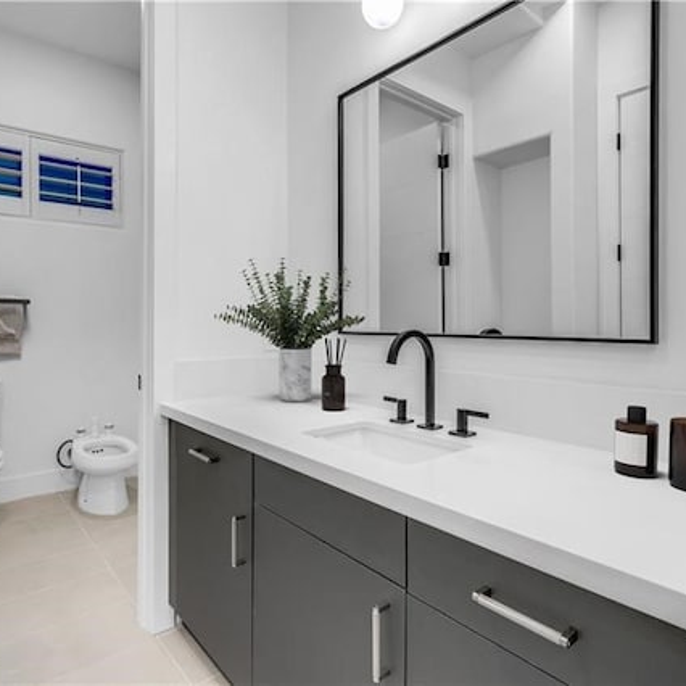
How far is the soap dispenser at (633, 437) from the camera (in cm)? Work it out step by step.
Endpoints: (637, 405), (635, 477)
Actual size ≈ 13.8 cm
Apparent size = sqrt((637 - 635)^2 + (477 - 405)^2) = 72 px
Focal length ≈ 480 px
Distance = focal length * actual size / apparent size = 480 * 13.8 / 72 = 92.0 cm
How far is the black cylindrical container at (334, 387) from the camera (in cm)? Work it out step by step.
Endpoints: (333, 364), (333, 411)
Actual size ≈ 15.6 cm
Apparent size = 411 - 364 = 47 px
Distance = focal length * actual size / apparent size = 480 * 15.6 / 47 = 159.3 cm
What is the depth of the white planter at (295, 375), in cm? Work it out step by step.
Endpoints: (295, 349), (295, 402)
Actual size ≈ 19.1 cm
Apparent size = 402 - 349 = 53 px
Distance = focal length * actual size / apparent size = 480 * 19.1 / 53 = 173.0 cm
